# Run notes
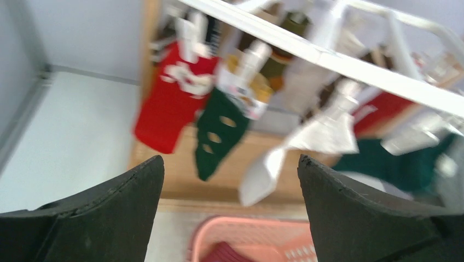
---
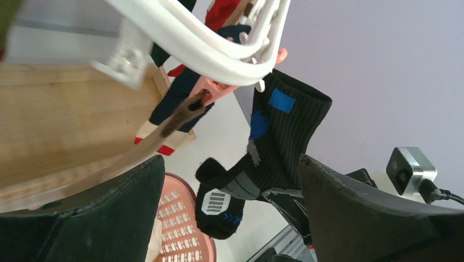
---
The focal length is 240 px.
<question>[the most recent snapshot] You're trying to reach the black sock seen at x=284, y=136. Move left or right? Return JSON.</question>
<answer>{"estimate": "right"}</answer>
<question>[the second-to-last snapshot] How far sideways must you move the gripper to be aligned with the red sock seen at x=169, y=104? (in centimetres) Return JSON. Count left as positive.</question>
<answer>{"left_cm": 8.5}</answer>
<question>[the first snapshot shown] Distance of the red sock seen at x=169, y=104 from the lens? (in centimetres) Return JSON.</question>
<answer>{"estimate_cm": 32.2}</answer>
